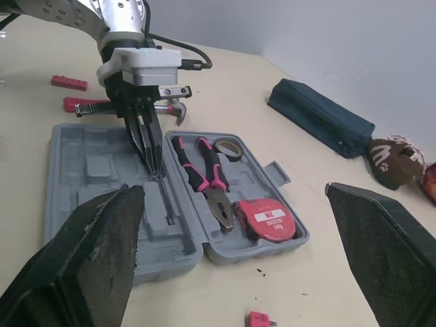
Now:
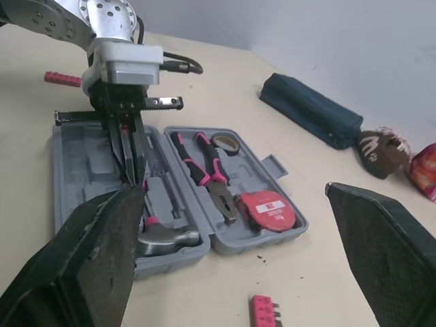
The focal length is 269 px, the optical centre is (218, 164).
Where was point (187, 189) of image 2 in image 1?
[184, 195]
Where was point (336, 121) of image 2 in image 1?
[345, 129]
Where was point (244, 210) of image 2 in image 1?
[242, 218]
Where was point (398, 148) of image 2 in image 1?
[411, 158]
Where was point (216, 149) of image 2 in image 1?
[217, 154]
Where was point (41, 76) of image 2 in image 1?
[47, 79]
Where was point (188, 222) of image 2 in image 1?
[182, 229]
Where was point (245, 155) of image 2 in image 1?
[248, 161]
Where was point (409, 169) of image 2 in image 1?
[423, 181]
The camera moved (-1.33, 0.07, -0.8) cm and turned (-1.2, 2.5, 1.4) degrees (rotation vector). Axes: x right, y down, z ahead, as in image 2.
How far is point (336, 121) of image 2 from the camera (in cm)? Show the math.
Same point in image 1: (345, 129)
Lens distortion: small
Corrected for the turn = (345, 129) rotated by (1.2, -2.5, -1.4) degrees = (330, 121)
Parallax in x = 330 - 336 = -6 px, too small to triangulate
Depth by eye ≈ 57.3 cm
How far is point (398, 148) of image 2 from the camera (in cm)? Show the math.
Same point in image 1: (411, 158)
Lens distortion: small
Corrected for the turn = (411, 158) rotated by (1.2, -2.5, -1.4) degrees = (394, 148)
Parallax in x = 394 - 398 = -4 px, too small to triangulate
Depth by eye ≈ 52.8 cm
